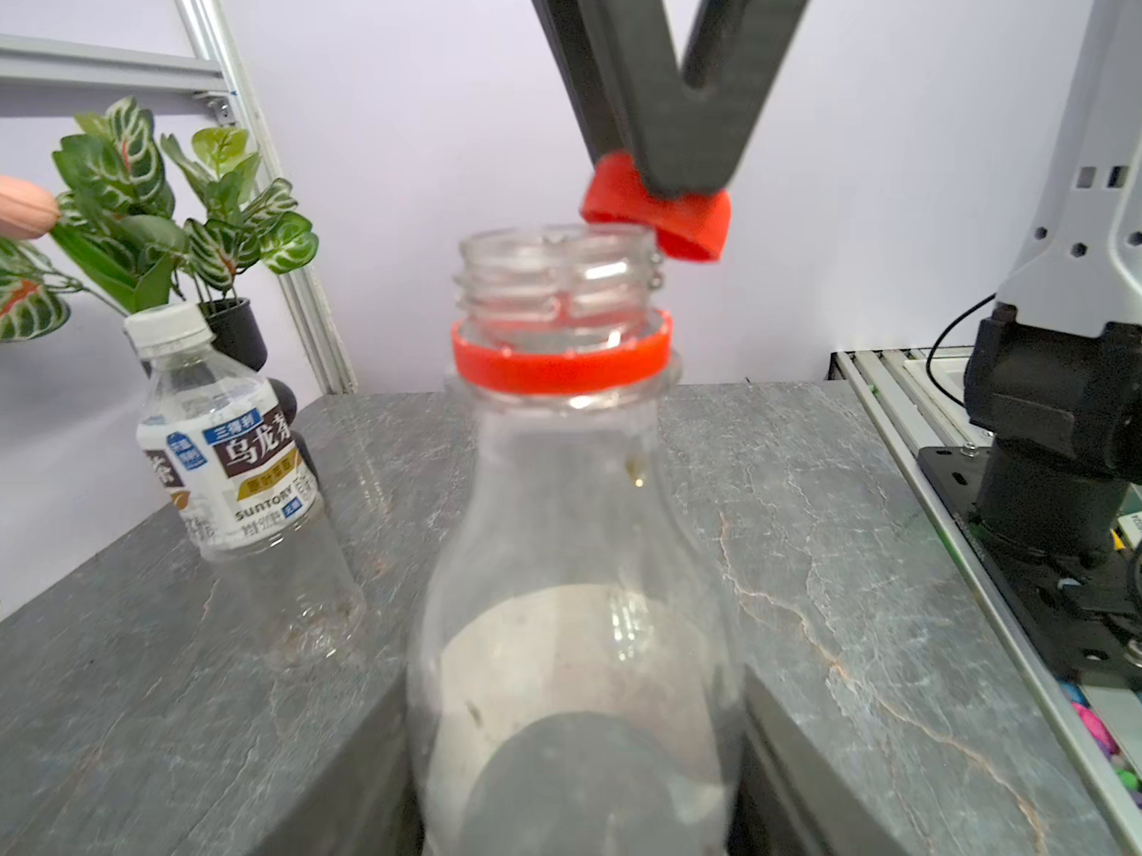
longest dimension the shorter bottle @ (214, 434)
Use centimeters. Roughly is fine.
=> approximately 21 centimetres
